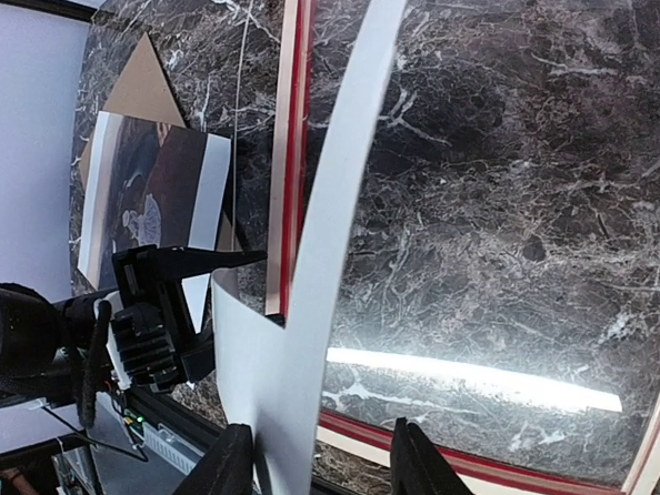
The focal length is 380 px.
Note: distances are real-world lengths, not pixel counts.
The segment joining the spot at (582, 104) and the spot at (132, 160) has a length of fifty-three centimetres.
When the spot at (239, 107) and the spot at (582, 104) are compared by camera distance, the farther is the spot at (239, 107).
Seen from the camera, the spot at (599, 175) lies at a depth of twenty centimetres.
A straight line from the spot at (239, 107) to the spot at (257, 304) would be twenty centimetres long.
From the viewpoint of this photo, the spot at (283, 262) is thirty-two centimetres away.
